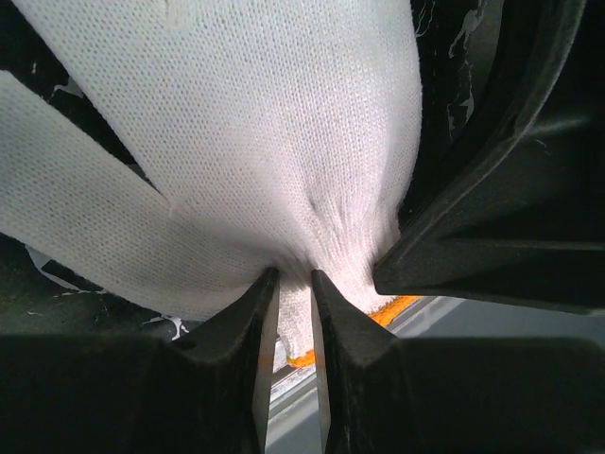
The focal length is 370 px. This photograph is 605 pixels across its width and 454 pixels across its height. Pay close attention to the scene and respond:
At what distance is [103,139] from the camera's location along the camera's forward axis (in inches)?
3.99

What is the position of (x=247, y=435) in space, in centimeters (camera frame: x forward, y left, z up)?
(7.3, 0.9, -4.0)

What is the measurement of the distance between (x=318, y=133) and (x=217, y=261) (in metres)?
0.06

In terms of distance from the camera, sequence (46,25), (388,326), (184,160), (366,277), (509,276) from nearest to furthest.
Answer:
(46,25)
(184,160)
(509,276)
(366,277)
(388,326)

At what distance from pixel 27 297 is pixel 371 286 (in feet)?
0.43

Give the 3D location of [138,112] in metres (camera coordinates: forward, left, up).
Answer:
(0.093, 0.040, 0.030)

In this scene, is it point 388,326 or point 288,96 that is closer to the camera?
point 288,96

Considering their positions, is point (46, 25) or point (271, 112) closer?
point (46, 25)

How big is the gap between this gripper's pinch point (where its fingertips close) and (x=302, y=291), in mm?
11

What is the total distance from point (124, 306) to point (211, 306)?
1.18 inches

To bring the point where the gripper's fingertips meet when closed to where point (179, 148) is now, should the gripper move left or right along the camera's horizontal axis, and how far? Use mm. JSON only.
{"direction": "left", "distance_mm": 32}

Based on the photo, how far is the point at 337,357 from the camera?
6.3 centimetres

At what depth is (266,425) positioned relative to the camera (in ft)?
0.36

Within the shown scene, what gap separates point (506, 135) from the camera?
0.357 feet

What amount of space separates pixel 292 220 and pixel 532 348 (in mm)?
101

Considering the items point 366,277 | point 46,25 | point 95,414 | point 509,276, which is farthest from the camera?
point 366,277

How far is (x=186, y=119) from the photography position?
0.10m

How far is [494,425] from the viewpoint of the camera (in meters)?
0.03

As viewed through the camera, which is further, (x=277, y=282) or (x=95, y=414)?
(x=277, y=282)

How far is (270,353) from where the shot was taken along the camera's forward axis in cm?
11.8

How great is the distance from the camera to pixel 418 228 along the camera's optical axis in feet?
0.45

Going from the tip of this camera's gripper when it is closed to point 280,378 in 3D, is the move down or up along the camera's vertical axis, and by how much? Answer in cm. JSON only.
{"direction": "down", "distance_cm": 5.9}

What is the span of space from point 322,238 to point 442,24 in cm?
9.8

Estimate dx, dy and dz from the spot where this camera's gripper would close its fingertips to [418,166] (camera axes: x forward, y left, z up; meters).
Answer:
(0.026, -0.059, 0.049)

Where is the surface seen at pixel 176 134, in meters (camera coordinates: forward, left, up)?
(0.100, 0.032, 0.026)

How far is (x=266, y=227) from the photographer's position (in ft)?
0.42
